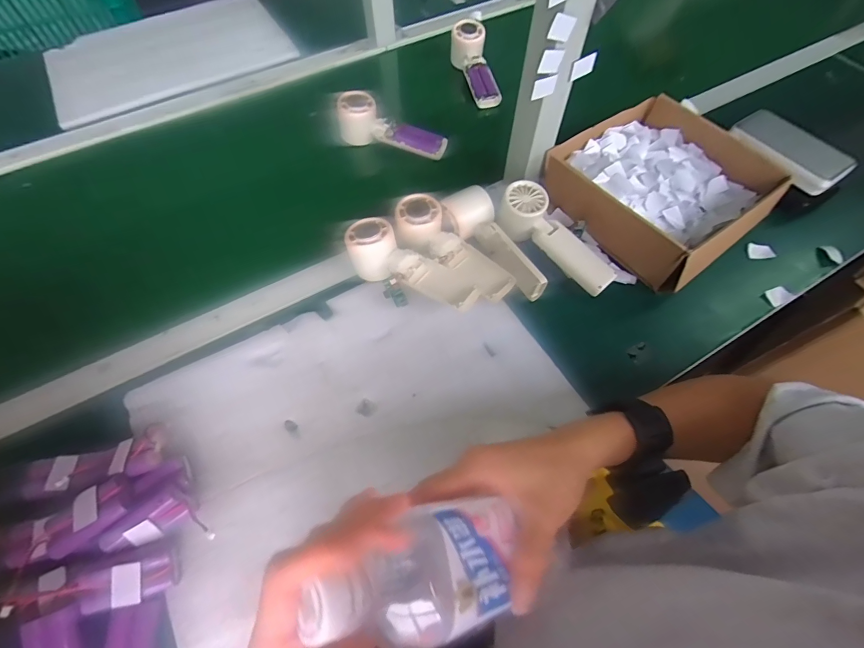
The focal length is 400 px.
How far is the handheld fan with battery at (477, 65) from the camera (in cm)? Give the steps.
Endpoints: (461, 20), (483, 109)
True span ≈ 15.4 cm
Span in pixels = sqrt((483 - 461)^2 + (109 - 20)^2) = 92 px
Distance from the camera = focal length * true span / span in pixels = 400 * 15.4 / 92 = 67.0 cm
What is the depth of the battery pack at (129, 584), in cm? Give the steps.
Endpoints: (80, 594), (179, 566)
True span ≈ 8.3 cm
Span in pixels = sqrt((179 - 80)^2 + (594 - 566)^2) = 103 px
Distance from the camera = focal length * true span / span in pixels = 400 * 8.3 / 103 = 32.2 cm
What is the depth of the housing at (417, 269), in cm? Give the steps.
Endpoints: (349, 225), (461, 309)
True span ≈ 15.9 cm
Span in pixels = sqrt((461 - 349)^2 + (309 - 225)^2) = 140 px
Distance from the camera = focal length * true span / span in pixels = 400 * 15.9 / 140 = 45.4 cm
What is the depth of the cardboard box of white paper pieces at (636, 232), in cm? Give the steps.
Endpoints: (583, 130), (724, 253)
True span ≈ 24.2 cm
Span in pixels = sqrt((724 - 583)^2 + (253 - 130)^2) = 187 px
Distance from the camera = focal length * true span / span in pixels = 400 * 24.2 / 187 = 51.8 cm
